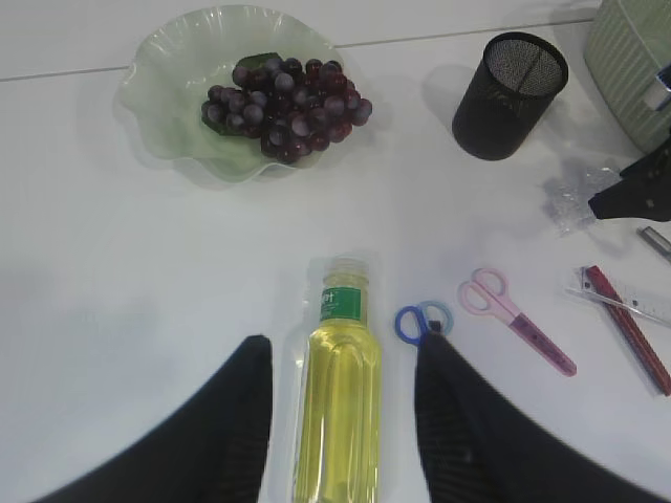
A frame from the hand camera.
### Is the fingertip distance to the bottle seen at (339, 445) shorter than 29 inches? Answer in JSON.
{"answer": true}

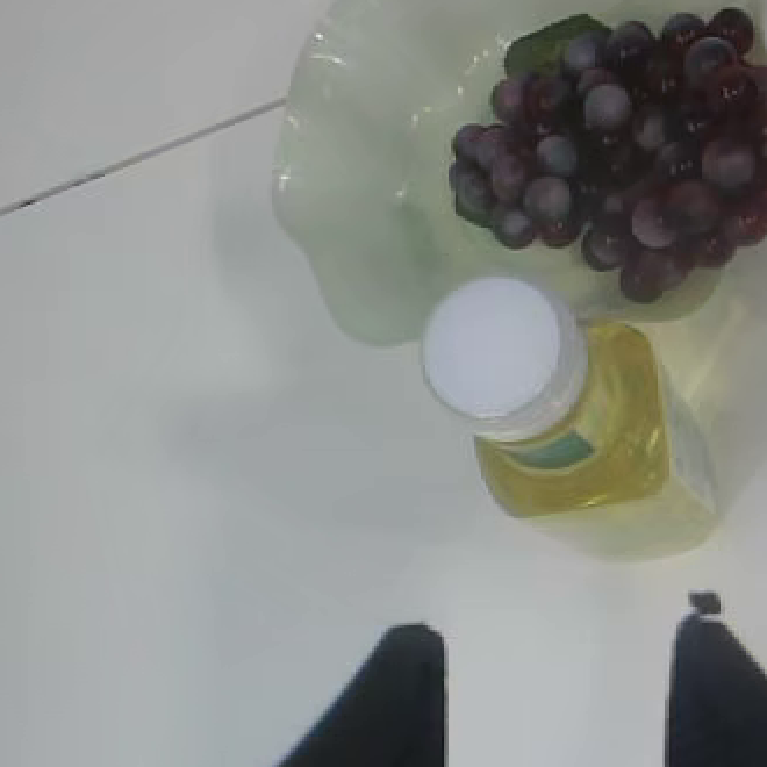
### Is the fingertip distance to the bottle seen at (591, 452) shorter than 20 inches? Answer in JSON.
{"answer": true}

